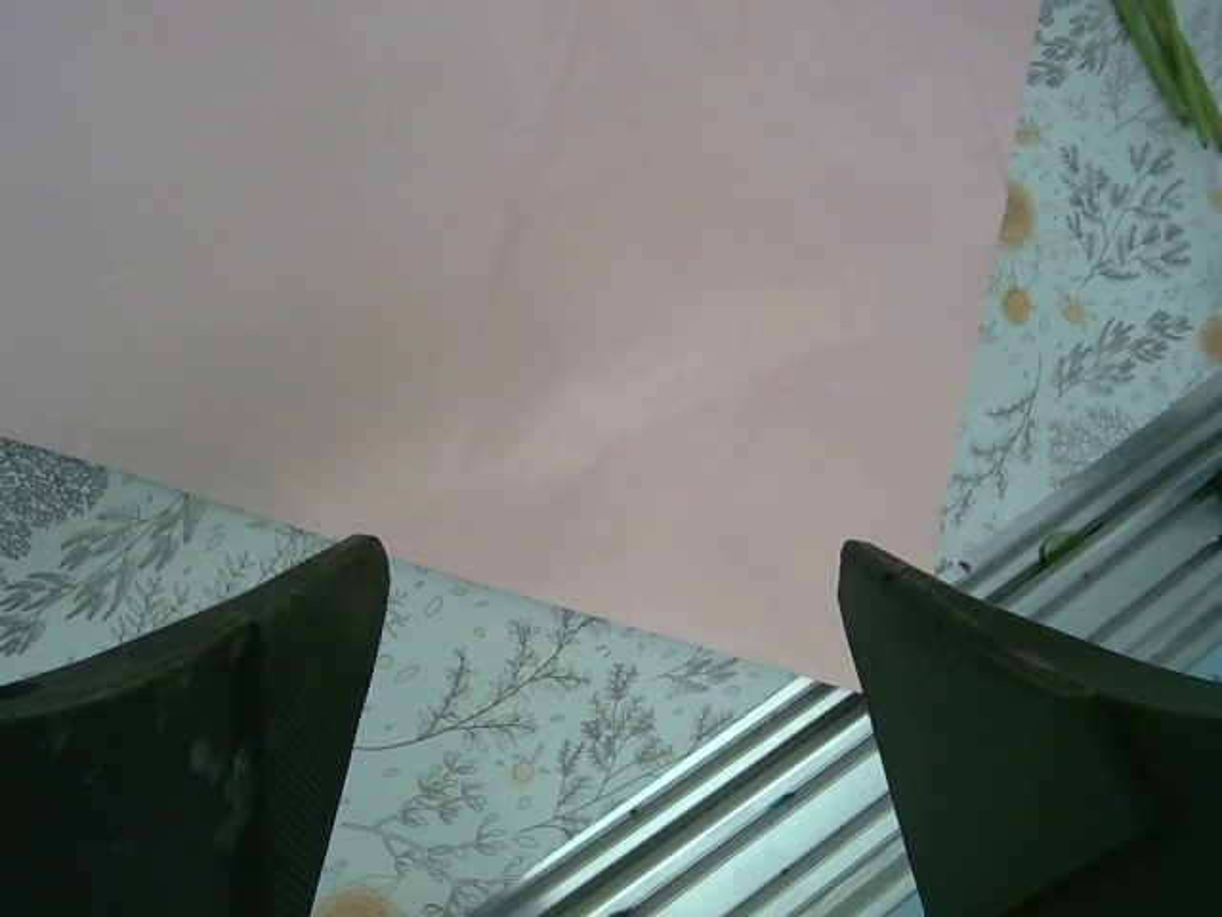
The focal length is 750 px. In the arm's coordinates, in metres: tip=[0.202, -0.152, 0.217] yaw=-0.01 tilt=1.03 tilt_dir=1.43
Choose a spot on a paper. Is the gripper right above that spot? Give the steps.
Paper: pixel (579, 300)
Where the gripper would land: (522, 564)
Offset right in the image ~ 0.026 m
Offset up in the image ~ 0.128 m
Image right, in the arm's axes = (cos(yaw), sin(yaw)) = (cos(-0.01), sin(-0.01)) = (1.000, -0.010)
Image up, in the arm's axes = (-sin(yaw), cos(yaw)) = (0.010, 1.000)
Move = offset right * image right + offset up * image up = 0.026 * (1.000, -0.010) + 0.128 * (0.010, 1.000) = (0.027, 0.128) m
New position = tip + move = (0.202, -0.152) + (0.027, 0.128) = (0.229, -0.024) m
Distance to move = sqrt(0.027**2 + 0.128**2) = 0.131 m
Lined up (within 0.02 m)? 0.131 >= 0.02, so no
